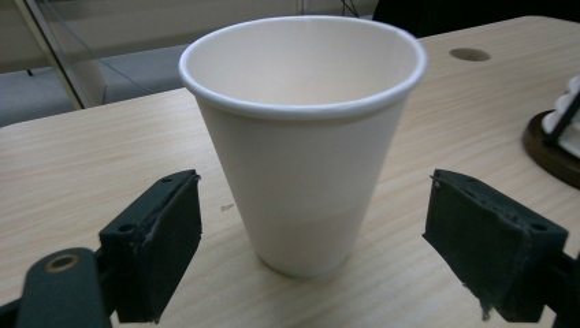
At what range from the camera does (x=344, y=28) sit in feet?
0.435

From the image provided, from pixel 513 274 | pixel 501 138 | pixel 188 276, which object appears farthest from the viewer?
pixel 501 138

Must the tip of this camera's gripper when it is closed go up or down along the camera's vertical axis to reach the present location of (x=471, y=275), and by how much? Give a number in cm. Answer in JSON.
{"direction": "down", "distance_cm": 2.1}

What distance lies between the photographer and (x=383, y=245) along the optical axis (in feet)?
0.547

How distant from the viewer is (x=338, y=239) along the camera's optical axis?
131 mm

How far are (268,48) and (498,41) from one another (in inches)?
17.15

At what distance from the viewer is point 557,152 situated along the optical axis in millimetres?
203

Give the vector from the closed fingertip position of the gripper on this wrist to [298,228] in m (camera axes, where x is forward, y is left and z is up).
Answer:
(0.005, 0.006, -0.018)

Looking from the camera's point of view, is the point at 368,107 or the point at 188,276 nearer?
the point at 368,107

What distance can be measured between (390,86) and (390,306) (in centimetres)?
10.2

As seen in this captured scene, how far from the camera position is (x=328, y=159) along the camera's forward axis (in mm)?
88

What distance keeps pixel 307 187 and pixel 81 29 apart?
5.434ft

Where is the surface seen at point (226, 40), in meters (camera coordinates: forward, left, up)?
(0.125, 0.027, 0.052)

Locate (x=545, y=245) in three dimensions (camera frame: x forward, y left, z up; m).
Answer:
(0.060, -0.052, -0.017)

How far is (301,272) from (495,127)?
21.8 cm

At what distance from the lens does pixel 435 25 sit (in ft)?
3.956

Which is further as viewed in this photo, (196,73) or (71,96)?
(71,96)

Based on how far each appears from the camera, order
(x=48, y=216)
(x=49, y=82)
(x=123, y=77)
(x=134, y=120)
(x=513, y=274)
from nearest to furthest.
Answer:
(x=513, y=274)
(x=48, y=216)
(x=134, y=120)
(x=123, y=77)
(x=49, y=82)

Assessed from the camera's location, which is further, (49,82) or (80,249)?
(49,82)

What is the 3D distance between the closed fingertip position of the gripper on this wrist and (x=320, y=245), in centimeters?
3.2

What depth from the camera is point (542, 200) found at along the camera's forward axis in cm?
18.9

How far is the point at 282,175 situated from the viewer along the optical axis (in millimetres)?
95

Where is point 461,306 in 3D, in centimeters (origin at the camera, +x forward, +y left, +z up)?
(13.9, -8.1, -6.8)

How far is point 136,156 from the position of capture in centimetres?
23.7

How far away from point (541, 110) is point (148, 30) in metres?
1.526

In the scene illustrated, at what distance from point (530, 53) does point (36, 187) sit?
54.6cm

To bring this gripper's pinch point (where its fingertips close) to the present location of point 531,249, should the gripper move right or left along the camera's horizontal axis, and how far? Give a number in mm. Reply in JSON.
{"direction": "right", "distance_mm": 40}
